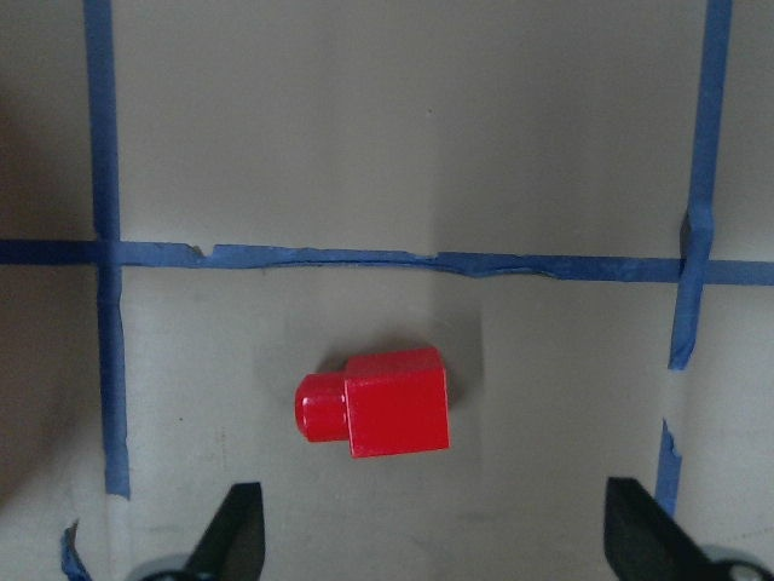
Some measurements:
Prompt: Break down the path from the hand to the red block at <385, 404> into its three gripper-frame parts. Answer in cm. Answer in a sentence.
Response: It needs 1.3 cm left, 1.2 cm up and 4.4 cm forward.

